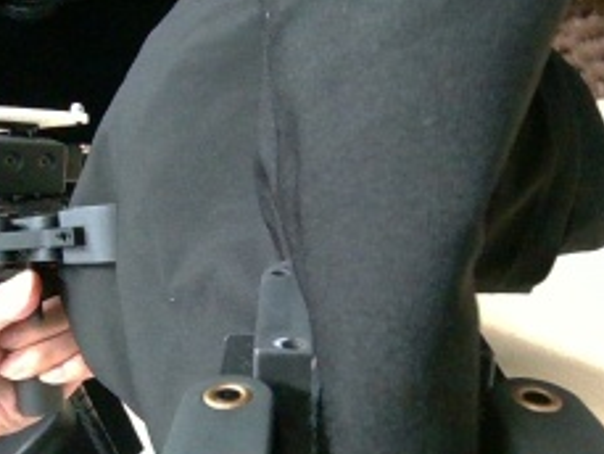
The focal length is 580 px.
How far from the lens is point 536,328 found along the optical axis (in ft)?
0.694

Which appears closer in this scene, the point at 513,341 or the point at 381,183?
the point at 381,183

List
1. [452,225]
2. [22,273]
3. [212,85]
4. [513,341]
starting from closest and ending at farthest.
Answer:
[452,225] < [212,85] < [513,341] < [22,273]

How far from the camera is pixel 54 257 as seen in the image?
0.256 meters

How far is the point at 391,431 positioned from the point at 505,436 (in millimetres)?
16

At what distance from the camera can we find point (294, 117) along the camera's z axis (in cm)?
6.4

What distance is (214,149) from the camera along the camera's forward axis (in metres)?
0.176

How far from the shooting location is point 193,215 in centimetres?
17.7

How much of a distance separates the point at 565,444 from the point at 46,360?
0.950ft

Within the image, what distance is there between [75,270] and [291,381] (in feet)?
0.706

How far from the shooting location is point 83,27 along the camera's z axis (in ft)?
3.538

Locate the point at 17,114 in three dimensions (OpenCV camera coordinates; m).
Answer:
(-0.156, -0.061, 0.313)

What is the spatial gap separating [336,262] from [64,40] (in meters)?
1.152

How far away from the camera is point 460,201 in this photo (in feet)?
0.180

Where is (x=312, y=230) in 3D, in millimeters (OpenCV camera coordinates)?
(1, 1, 64)

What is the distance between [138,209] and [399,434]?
0.157 m

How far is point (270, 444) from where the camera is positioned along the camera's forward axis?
6.1cm

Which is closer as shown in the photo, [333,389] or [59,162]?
[333,389]

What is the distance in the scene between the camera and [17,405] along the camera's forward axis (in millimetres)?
312

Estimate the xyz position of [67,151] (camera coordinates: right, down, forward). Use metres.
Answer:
(-0.134, -0.043, 0.327)

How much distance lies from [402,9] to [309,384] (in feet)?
0.154

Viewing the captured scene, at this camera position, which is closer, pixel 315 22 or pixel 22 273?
pixel 315 22

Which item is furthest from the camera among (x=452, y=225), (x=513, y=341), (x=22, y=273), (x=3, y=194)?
(x=3, y=194)
